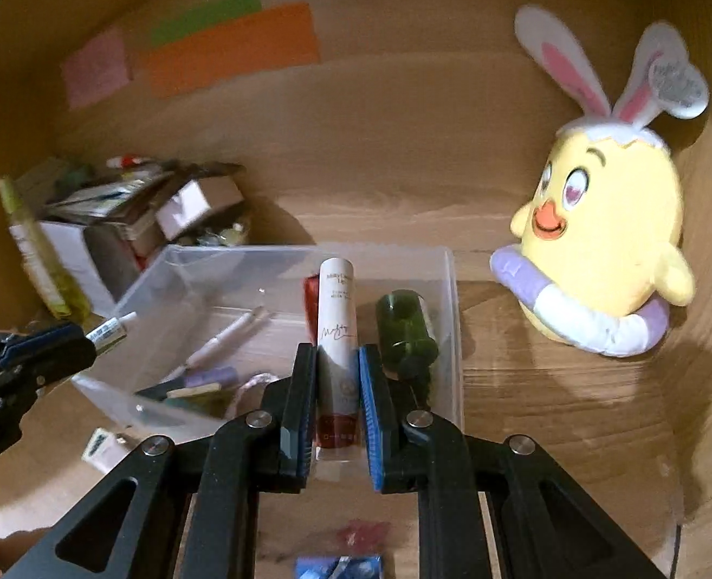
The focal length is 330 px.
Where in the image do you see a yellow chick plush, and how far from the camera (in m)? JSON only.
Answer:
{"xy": [605, 238], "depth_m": 0.168}

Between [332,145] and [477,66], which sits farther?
[332,145]

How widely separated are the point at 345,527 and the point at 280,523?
4.1cm

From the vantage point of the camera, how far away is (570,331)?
0.589ft

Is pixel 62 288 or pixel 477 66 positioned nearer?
pixel 477 66

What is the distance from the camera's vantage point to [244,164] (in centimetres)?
34.0

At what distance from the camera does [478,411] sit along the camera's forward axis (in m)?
0.22

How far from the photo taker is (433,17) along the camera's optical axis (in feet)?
0.69

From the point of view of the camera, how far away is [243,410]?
0.23 m

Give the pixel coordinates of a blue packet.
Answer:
(340, 574)

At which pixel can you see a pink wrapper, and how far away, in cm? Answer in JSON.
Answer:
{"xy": [360, 530], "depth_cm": 16.3}

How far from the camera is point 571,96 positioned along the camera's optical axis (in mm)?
212

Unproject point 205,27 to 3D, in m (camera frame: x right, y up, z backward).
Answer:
(-0.149, 0.266, -0.238)

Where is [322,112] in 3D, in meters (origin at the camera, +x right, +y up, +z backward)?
(-0.031, 0.171, -0.291)

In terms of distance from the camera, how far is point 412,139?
294mm

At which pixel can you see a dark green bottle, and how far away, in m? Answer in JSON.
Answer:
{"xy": [405, 333], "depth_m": 0.235}

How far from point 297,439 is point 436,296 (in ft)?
0.66

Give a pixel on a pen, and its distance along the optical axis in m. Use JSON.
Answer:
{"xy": [225, 338], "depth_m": 0.280}

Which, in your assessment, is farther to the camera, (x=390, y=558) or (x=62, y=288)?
(x=62, y=288)

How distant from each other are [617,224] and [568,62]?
139 millimetres

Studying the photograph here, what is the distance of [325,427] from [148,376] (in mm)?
228

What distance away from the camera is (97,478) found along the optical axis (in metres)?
0.18
